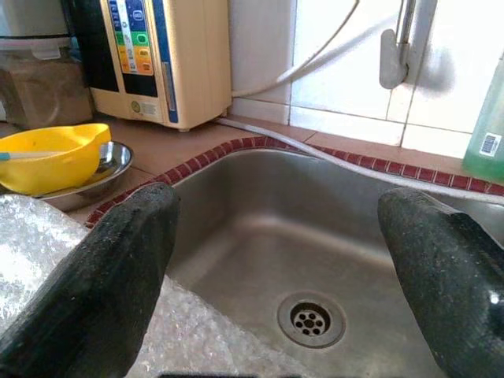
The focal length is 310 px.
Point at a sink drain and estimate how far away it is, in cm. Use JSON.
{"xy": [312, 320], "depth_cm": 40.4}
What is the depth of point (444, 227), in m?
0.072
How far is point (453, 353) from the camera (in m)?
0.065
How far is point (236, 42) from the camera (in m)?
0.549
